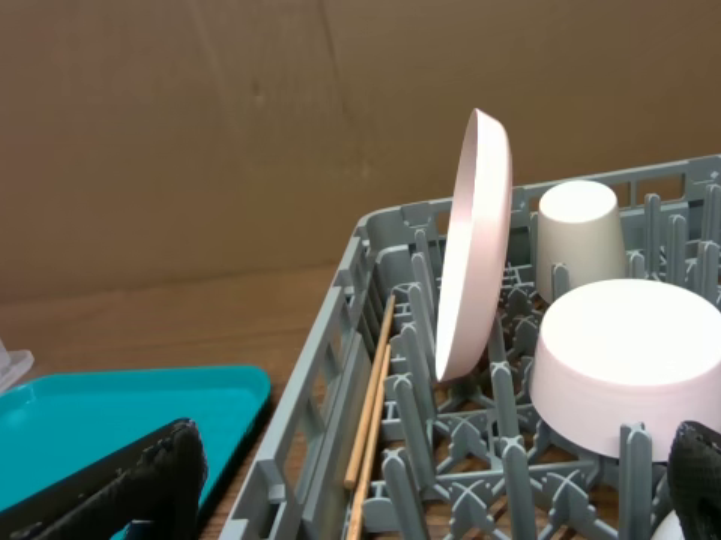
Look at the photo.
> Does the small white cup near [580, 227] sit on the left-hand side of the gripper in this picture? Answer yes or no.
No
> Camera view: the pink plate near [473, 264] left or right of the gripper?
Right
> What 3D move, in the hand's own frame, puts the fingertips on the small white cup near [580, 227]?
Right 103 millimetres; down 48 millimetres; forward 259 millimetres
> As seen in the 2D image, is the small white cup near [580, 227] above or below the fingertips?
Above
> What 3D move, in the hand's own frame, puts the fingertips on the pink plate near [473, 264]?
Right 19 millimetres; down 33 millimetres; forward 160 millimetres
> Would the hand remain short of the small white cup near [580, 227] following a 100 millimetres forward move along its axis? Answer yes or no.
Yes
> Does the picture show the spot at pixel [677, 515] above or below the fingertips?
Below
